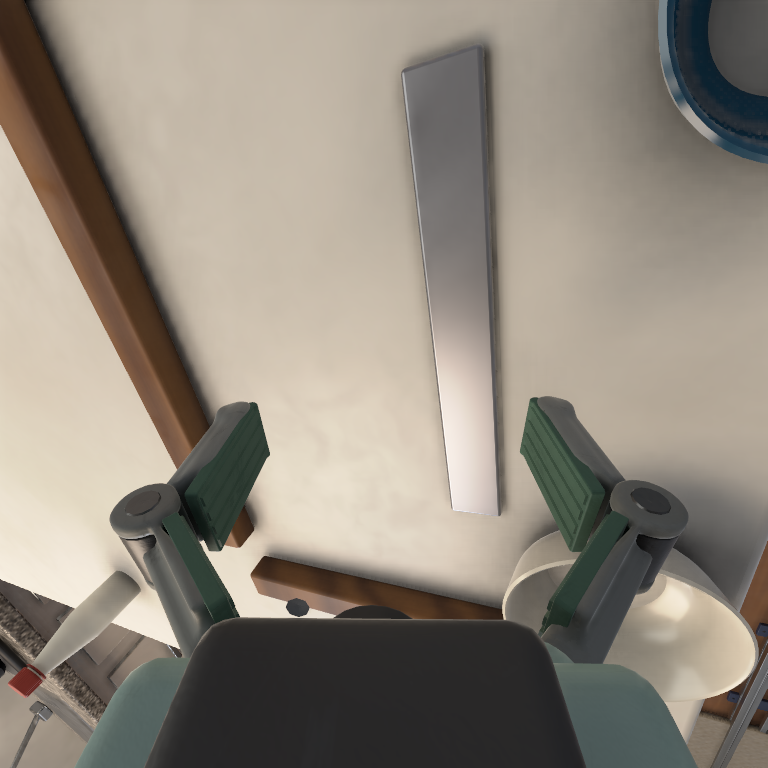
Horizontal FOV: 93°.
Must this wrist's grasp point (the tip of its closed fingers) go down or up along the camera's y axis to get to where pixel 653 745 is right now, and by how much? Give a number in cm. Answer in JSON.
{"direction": "down", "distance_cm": 2.4}

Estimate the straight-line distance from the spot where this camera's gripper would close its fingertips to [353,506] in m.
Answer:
0.15

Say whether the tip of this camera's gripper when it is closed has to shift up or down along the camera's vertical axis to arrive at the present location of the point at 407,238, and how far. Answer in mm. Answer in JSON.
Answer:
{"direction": "up", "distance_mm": 82}

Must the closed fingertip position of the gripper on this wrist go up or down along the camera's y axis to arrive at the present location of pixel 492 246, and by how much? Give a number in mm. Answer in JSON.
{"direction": "up", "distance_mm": 74}

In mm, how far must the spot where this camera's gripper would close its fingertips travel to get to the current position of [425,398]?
69

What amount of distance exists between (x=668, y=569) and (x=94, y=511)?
0.54m

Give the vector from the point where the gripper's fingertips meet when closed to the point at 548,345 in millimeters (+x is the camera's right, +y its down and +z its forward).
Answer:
(72, -33, 30)

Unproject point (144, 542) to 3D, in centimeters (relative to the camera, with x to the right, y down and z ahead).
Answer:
(-5.7, 3.8, 8.7)

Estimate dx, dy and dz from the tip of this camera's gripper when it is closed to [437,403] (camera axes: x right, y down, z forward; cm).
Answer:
(2.6, -0.5, 6.4)

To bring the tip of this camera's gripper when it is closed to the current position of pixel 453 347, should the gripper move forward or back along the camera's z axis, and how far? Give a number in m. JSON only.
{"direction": "forward", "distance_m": 0.041}

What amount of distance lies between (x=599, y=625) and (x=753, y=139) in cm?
13.8

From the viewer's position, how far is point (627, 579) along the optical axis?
77mm

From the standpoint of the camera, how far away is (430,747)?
2.5 cm

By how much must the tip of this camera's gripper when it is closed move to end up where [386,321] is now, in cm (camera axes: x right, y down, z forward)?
(-0.2, -4.8, 5.2)

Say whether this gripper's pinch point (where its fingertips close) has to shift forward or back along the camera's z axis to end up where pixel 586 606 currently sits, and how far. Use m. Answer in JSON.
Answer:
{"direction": "back", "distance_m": 0.069}

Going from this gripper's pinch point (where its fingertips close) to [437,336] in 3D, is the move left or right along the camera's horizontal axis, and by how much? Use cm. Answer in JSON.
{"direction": "right", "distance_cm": 2.3}

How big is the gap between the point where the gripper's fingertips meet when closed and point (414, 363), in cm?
6.5

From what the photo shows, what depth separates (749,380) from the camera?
0.15 m

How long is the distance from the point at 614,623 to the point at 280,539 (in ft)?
0.97

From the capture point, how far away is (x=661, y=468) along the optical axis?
0.17 meters
